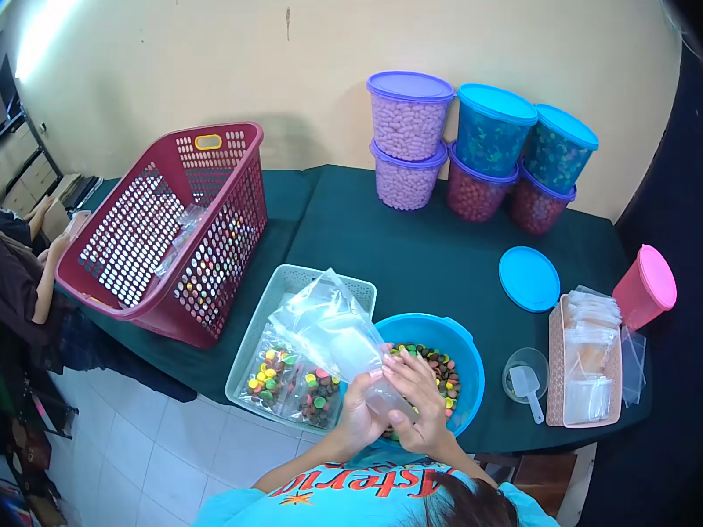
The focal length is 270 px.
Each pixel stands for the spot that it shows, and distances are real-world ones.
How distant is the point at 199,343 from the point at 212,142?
0.545 m

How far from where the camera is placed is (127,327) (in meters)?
0.519

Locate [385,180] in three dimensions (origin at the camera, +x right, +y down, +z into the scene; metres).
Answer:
(0.095, -0.227, 0.711)

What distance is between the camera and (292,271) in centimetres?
59.7

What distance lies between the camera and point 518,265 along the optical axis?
2.088ft

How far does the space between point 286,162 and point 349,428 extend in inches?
35.56

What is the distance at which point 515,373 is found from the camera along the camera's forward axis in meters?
0.478

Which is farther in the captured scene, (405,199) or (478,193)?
(405,199)

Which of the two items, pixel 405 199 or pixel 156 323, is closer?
pixel 156 323

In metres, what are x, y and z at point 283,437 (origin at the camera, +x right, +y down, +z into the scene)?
(-0.298, 0.808, 1.028)

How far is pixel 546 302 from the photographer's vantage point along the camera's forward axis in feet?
1.885

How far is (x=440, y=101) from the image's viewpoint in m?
0.495

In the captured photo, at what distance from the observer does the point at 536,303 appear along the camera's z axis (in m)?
0.576

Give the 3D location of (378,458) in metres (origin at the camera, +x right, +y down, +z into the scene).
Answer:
(0.044, 0.291, 0.324)

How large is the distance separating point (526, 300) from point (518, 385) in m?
0.228

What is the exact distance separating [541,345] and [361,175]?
733mm

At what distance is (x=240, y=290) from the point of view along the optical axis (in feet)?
2.129

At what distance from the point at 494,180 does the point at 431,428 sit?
0.610 meters

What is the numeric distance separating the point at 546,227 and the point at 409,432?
739mm

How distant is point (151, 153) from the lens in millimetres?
610
